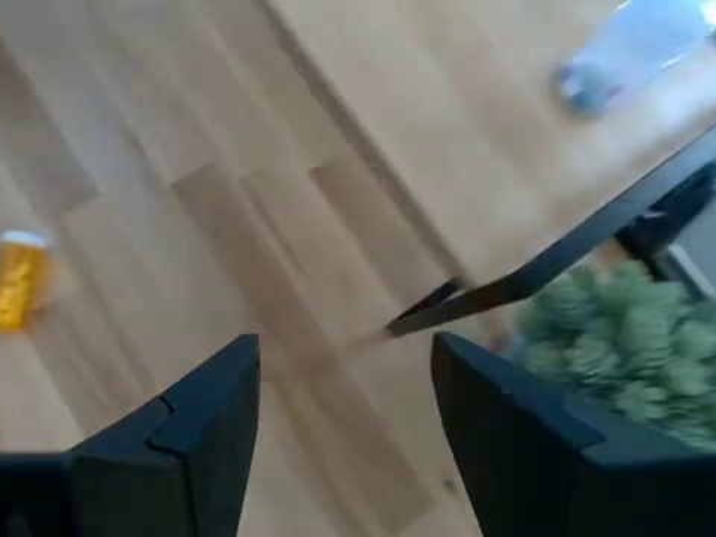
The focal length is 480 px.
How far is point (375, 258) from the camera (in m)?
0.359
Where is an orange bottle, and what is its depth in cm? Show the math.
Location: (21, 260)
Opposite edges: (6, 331), (28, 234)
Size in the image = √((28 - 6)² + (331 - 234)²) = 99 px
Actual size ≈ 6.4 cm
Depth = focal length · actual size / size in the image = 480 · 6.4 / 99 = 31.0 cm
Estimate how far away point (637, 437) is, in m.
0.061
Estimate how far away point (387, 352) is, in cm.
34.5
